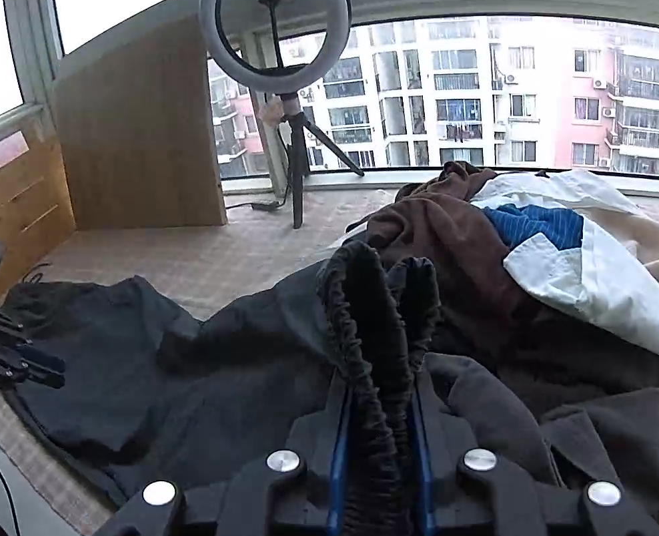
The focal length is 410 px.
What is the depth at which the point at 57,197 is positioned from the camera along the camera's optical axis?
916 mm

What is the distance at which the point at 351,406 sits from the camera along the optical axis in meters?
0.093

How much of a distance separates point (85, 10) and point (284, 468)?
1093 mm

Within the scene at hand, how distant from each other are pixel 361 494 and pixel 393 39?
2.256ft

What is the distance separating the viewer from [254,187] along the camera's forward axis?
2.720ft

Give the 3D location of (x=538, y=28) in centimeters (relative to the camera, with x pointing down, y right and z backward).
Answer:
(-38.9, 32.1, -51.1)

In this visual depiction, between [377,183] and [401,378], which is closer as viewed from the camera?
[401,378]

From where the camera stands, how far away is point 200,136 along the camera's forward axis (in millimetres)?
682

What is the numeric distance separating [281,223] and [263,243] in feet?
0.214

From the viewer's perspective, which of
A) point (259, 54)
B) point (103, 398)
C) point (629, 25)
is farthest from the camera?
point (259, 54)

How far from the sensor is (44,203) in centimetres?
88.2

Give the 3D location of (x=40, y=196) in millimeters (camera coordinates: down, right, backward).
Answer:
(-185, -767, -869)

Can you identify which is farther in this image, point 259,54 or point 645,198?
point 259,54

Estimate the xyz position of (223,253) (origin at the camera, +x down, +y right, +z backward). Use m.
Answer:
(-0.023, -0.169, -0.636)

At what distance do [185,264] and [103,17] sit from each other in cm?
64.8

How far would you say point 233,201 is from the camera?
2.700 feet

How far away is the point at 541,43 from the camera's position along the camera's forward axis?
0.524 m

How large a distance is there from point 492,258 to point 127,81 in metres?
0.782

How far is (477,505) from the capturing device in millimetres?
61

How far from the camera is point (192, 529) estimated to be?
0.201ft

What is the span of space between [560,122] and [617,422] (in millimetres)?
588

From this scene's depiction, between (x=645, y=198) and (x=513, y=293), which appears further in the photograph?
(x=645, y=198)

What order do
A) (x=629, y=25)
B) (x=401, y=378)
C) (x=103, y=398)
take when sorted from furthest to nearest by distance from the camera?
(x=629, y=25)
(x=103, y=398)
(x=401, y=378)
